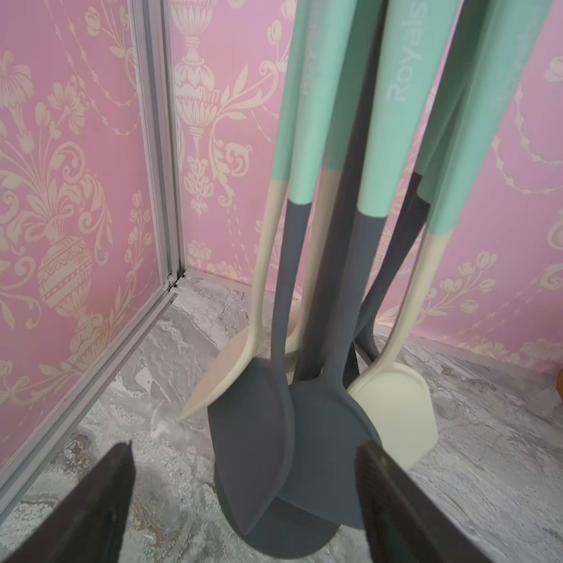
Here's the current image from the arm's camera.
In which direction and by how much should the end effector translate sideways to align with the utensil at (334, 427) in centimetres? For the utensil at (334, 427): 5.7 centimetres to the right.
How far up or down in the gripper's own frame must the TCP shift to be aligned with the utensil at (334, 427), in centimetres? The up/down move of the end effector in its own frame that lines it up with the utensil at (334, 427) is 8.4 centimetres down.
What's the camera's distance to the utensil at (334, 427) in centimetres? Approximately 20.2 centimetres.
